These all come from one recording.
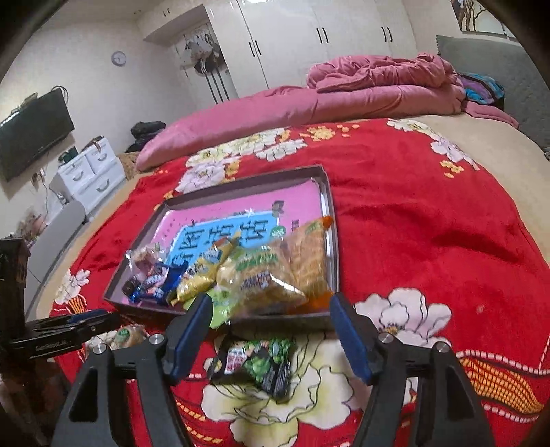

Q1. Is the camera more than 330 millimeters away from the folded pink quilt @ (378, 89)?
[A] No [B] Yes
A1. B

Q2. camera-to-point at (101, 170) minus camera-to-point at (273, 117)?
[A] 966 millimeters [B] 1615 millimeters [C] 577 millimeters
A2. C

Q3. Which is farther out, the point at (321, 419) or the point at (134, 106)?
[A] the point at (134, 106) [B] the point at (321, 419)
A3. A

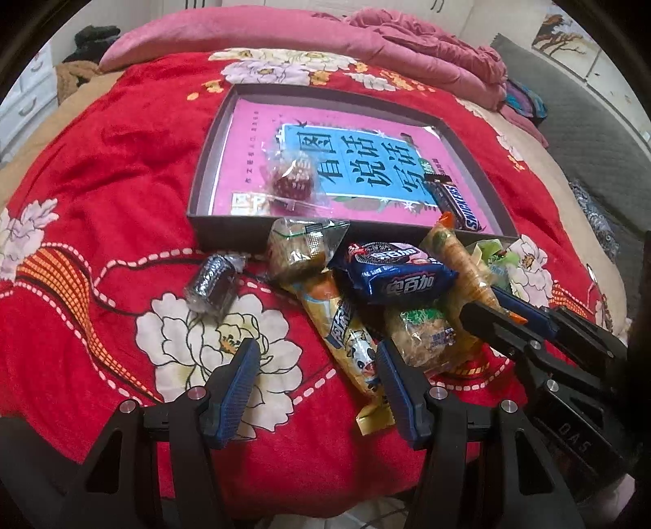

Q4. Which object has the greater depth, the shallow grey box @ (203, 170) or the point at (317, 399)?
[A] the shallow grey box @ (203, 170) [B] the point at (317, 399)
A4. A

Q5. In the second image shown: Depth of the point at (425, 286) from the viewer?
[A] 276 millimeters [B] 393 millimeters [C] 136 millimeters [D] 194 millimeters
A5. C

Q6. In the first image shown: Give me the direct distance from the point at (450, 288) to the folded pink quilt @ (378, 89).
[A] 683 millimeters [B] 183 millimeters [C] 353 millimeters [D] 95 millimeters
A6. A

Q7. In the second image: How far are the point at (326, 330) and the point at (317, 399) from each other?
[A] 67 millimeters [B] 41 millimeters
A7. B

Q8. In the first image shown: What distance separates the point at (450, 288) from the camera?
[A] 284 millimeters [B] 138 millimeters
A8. B

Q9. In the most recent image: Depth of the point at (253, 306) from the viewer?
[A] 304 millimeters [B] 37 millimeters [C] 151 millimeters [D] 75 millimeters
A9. C

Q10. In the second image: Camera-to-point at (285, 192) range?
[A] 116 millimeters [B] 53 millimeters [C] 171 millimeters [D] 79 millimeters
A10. C

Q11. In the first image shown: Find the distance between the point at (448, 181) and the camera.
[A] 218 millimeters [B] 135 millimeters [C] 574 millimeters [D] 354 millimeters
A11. A

